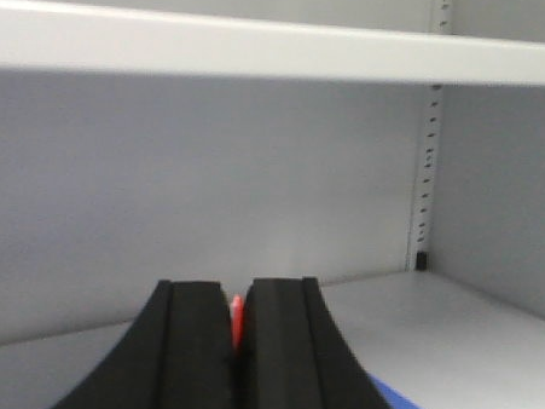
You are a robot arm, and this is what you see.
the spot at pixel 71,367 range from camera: 498 mm
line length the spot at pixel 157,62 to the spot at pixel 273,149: 465 mm
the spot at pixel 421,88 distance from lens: 728 mm
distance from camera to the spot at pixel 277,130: 636 mm
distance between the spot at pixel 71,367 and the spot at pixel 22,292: 89 mm
